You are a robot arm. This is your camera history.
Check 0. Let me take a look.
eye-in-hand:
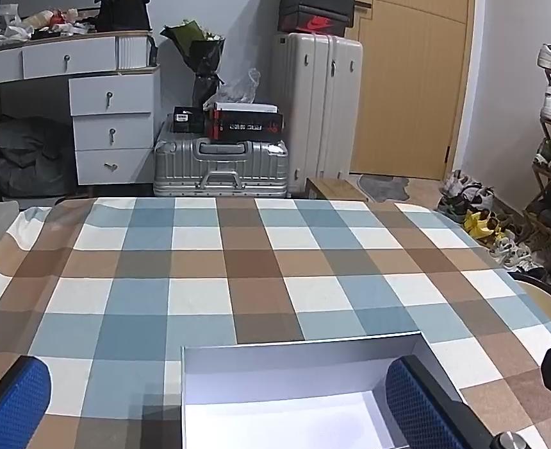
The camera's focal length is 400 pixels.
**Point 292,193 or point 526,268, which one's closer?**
point 526,268

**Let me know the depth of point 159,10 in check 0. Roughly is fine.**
about 164 cm

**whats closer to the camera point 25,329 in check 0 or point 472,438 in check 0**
point 472,438 in check 0

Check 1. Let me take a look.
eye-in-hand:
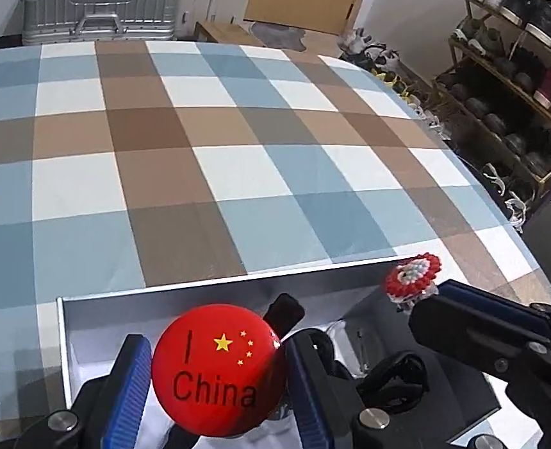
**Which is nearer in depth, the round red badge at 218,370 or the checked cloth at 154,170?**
the round red badge

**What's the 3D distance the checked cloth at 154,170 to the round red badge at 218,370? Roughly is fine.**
about 20 cm

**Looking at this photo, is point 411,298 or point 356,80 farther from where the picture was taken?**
point 356,80

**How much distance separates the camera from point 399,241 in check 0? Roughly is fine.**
about 56 cm

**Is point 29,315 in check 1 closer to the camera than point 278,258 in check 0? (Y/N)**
Y

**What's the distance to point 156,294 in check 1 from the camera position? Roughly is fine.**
about 14 cm

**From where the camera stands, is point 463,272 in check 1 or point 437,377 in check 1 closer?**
point 437,377 in check 1

